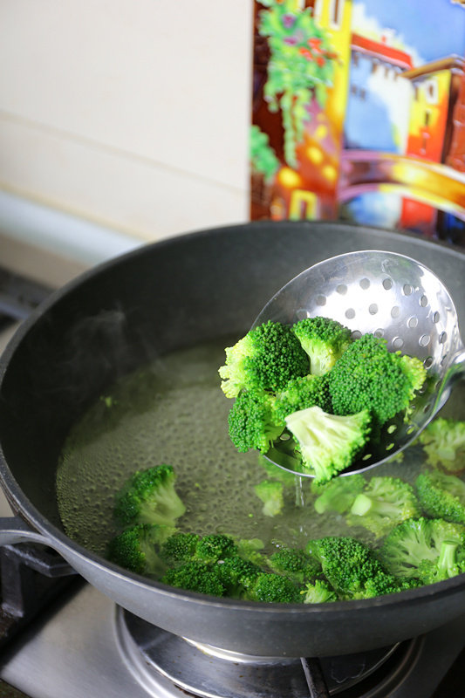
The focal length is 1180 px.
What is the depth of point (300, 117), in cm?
73.2
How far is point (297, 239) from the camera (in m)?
0.74
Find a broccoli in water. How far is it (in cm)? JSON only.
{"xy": [353, 568], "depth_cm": 59.8}
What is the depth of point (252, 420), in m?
0.59
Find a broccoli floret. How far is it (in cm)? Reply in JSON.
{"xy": [373, 379], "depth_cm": 57.6}
